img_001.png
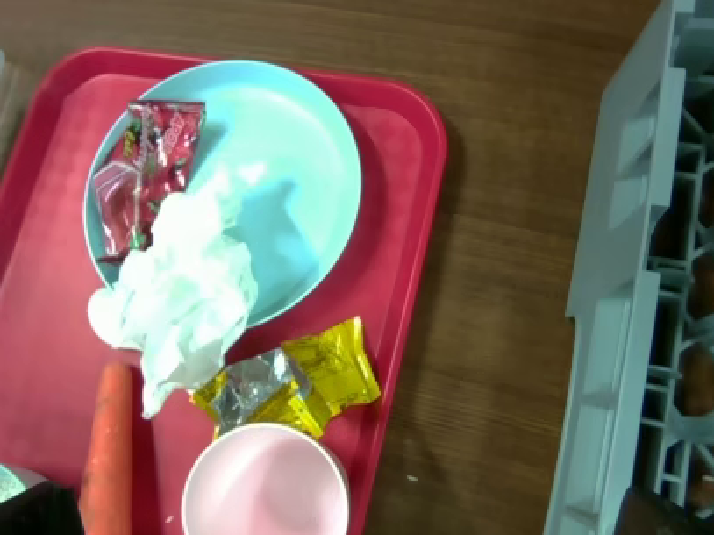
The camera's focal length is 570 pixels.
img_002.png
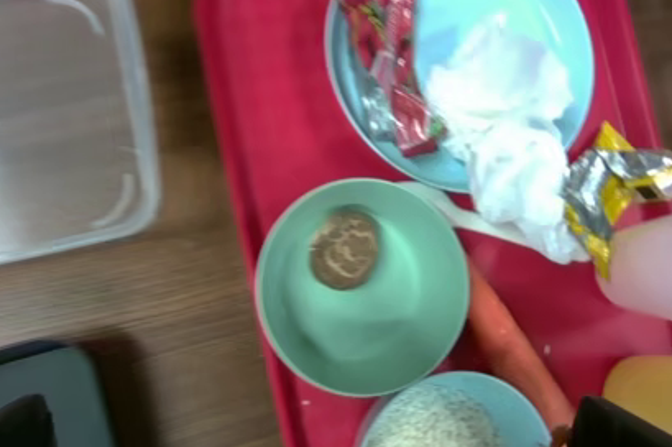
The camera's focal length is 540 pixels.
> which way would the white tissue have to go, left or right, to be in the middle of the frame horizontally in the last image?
left
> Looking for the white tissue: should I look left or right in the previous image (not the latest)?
left
